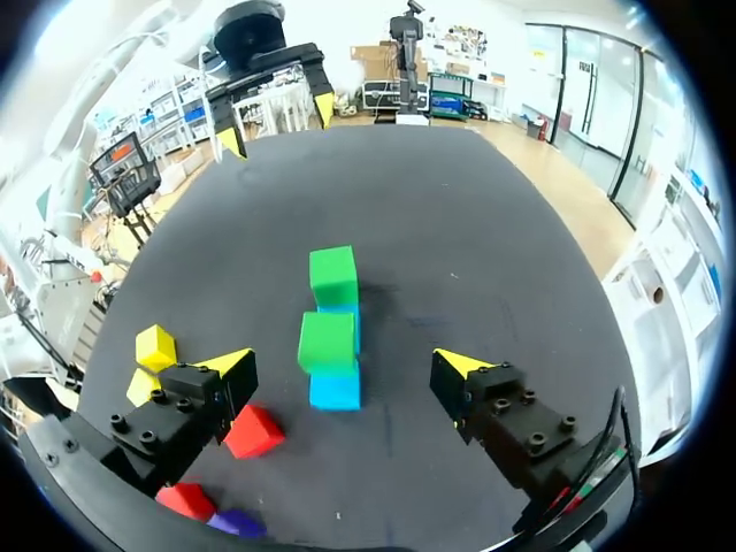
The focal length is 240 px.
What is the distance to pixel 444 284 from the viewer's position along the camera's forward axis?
21.2 cm

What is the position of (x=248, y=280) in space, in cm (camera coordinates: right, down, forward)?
(-10.6, 1.2, 23.3)

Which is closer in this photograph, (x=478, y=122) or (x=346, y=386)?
(x=346, y=386)

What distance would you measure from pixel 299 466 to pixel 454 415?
0.394 feet

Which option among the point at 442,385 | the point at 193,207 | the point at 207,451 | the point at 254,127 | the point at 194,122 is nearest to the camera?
the point at 442,385

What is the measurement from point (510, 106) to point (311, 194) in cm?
488.8

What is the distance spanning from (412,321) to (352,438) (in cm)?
10.3

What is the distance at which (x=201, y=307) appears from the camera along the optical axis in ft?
0.70

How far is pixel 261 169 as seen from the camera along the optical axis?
1.334 feet

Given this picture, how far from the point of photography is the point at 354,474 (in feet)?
0.38

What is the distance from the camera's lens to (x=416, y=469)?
115 millimetres

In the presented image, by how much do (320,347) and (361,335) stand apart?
70 millimetres

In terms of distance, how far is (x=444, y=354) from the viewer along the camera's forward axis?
0.301 ft

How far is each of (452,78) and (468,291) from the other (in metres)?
4.06

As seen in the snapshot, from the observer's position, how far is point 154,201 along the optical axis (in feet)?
6.97

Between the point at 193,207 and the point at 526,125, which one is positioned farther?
the point at 526,125

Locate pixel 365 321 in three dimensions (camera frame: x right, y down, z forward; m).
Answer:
(0.010, 0.043, 0.195)

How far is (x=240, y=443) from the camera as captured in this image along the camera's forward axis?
109 mm

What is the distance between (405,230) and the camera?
0.26 m

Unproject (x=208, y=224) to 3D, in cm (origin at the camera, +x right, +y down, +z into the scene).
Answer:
(-21.1, -6.4, 30.8)

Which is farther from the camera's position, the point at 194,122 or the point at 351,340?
the point at 194,122

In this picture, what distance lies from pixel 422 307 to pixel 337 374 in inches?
3.91

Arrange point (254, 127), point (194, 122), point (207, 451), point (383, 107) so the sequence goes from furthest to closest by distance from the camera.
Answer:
point (194, 122), point (383, 107), point (254, 127), point (207, 451)
